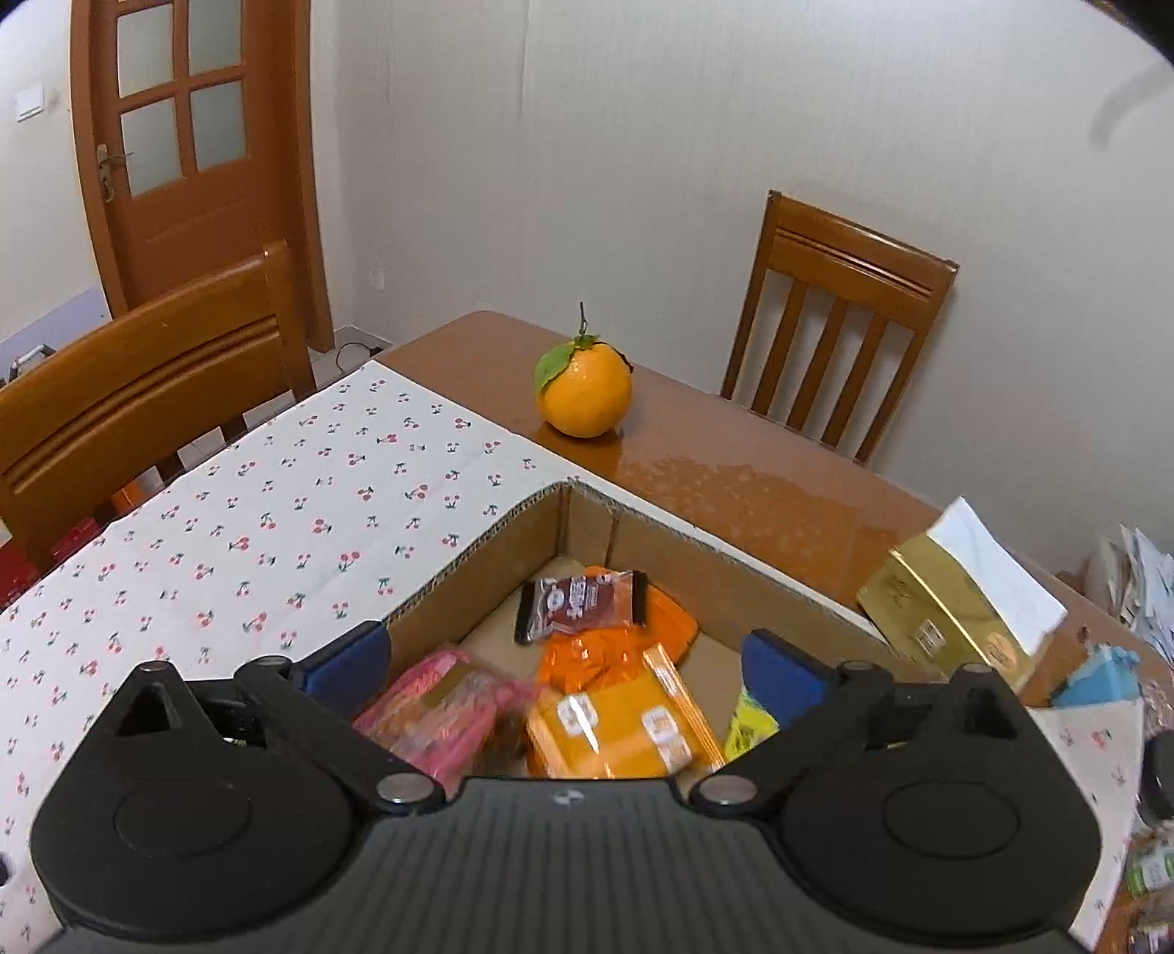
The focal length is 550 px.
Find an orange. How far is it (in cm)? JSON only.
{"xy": [580, 379], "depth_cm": 41.9}
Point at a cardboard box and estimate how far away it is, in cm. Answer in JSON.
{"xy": [569, 528], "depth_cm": 33.3}
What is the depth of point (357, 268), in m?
1.787
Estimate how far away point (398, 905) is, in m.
0.038
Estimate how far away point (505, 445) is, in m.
0.444
